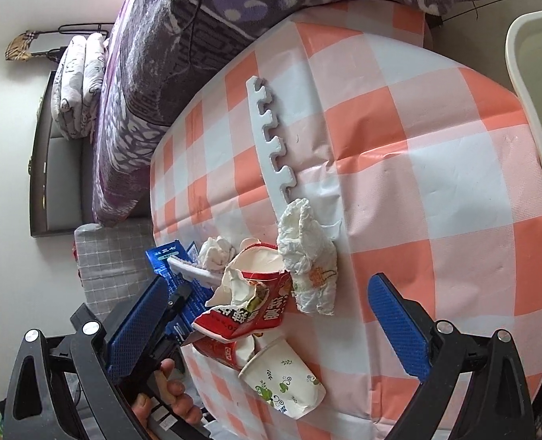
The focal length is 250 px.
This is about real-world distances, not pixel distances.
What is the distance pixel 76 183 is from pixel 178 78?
65.76 inches

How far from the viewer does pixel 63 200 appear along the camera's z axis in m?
1.280

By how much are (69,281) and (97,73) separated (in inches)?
55.44

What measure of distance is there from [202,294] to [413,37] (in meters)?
0.403

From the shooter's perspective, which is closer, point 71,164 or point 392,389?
point 392,389

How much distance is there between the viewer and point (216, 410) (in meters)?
0.436

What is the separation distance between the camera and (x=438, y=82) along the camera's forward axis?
11.5 cm

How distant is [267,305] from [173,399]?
0.485ft

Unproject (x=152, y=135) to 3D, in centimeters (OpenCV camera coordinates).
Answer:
(-24.4, -17.3, 44.3)

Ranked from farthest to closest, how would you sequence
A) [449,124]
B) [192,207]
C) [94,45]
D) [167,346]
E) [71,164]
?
[71,164] > [94,45] > [192,207] > [167,346] > [449,124]

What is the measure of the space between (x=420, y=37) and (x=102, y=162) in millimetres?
904

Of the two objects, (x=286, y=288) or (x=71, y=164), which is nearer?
(x=286, y=288)

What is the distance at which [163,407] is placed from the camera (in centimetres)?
17.6

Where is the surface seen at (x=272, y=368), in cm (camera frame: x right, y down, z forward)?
(0.1, 14.2, 20.4)

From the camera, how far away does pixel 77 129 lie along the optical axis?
126.7 cm

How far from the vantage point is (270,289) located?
7.36 inches

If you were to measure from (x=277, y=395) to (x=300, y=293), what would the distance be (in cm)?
12.7

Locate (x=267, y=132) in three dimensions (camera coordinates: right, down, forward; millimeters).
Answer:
(-3, -76, 204)

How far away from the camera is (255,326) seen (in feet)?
0.717

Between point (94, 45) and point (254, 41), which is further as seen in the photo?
point (94, 45)

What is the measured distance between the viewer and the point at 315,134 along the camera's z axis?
180mm

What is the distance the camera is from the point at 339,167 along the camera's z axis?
169 millimetres

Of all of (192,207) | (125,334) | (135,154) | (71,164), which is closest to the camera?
(125,334)
